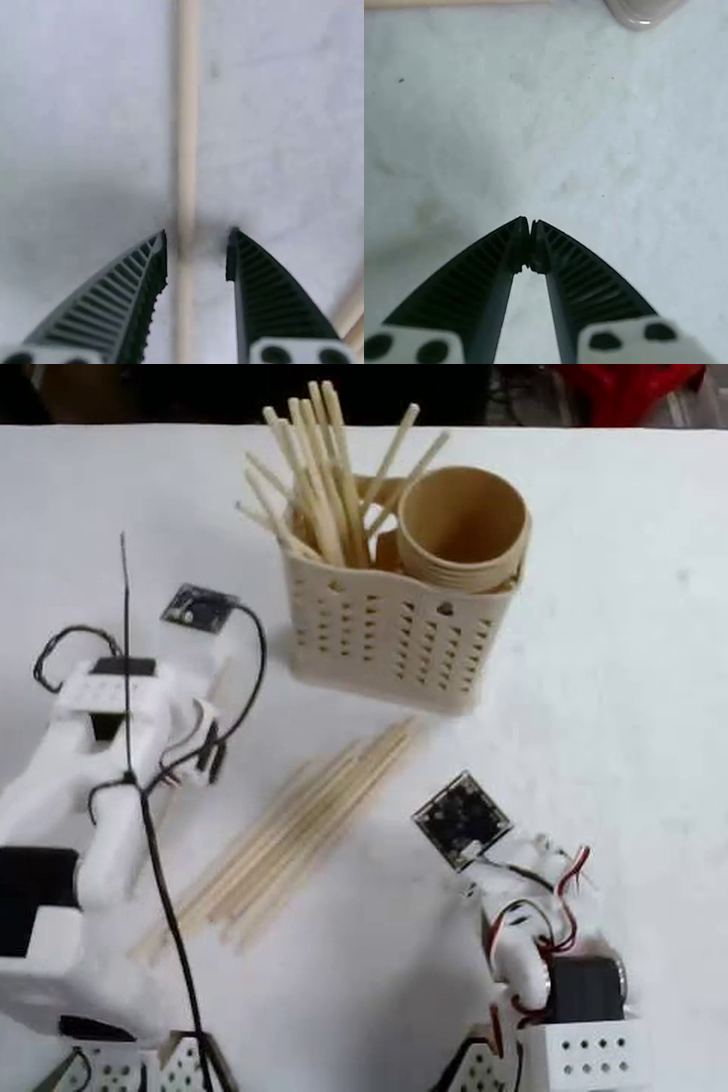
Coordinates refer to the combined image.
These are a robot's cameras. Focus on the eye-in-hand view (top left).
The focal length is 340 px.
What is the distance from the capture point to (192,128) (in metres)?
0.122

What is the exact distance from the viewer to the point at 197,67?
0.115 metres

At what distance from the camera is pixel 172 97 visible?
11.8 cm

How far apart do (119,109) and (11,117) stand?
39mm

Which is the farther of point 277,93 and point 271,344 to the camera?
point 277,93

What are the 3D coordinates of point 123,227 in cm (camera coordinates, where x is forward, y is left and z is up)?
(13.5, 2.3, -1.8)

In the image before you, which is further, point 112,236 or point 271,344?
point 112,236

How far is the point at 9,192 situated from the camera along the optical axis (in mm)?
133

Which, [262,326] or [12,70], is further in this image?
[12,70]

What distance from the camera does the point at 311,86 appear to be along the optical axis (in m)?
0.115

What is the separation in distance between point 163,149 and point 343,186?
0.067m

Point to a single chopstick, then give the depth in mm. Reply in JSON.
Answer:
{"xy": [187, 114], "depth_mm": 120}

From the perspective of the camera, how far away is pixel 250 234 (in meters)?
0.135

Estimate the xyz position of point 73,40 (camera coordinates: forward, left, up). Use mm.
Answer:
(114, 36, 47)

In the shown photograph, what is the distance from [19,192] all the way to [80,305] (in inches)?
2.40

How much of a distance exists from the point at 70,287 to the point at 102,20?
10.5cm

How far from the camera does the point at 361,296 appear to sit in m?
0.138

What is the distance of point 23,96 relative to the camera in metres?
0.121
